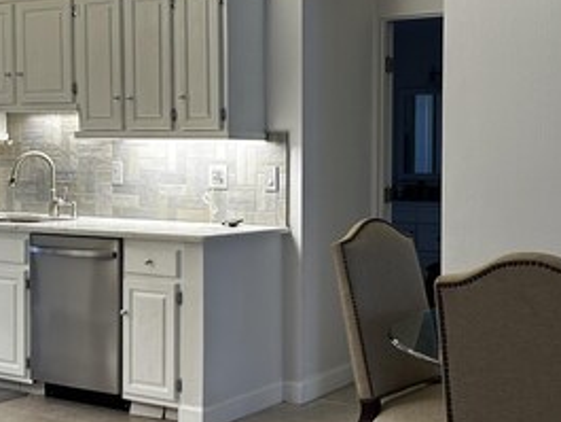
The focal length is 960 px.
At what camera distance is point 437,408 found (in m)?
2.99

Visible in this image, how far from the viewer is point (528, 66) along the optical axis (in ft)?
13.6

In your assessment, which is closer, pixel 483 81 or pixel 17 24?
pixel 483 81

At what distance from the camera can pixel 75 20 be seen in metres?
5.28

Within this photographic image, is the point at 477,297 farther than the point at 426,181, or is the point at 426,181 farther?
the point at 426,181

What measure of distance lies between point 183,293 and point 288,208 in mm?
775

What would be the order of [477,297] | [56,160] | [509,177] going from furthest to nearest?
[56,160] > [509,177] > [477,297]

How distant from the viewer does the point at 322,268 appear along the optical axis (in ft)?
16.7

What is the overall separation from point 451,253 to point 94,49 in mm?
2219

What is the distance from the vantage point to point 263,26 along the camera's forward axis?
4990 millimetres

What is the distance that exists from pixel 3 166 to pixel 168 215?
4.58 ft

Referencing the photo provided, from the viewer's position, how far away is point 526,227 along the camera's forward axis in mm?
4198

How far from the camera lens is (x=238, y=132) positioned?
4844 mm

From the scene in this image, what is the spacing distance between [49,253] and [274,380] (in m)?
1.30

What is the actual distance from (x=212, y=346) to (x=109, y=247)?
28.4 inches

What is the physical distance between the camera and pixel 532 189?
13.7 feet

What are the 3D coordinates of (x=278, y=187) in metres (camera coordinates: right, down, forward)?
(-0.01, -0.12, 5.02)

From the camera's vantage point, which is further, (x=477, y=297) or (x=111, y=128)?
(x=111, y=128)

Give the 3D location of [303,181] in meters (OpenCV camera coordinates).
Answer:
(0.12, -0.15, 4.92)

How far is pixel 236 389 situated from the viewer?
4.72 metres

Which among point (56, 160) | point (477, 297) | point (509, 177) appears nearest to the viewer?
point (477, 297)

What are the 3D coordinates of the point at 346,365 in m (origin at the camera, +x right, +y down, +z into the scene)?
(0.37, 0.85, 5.31)

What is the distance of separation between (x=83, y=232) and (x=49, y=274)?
13.5 inches
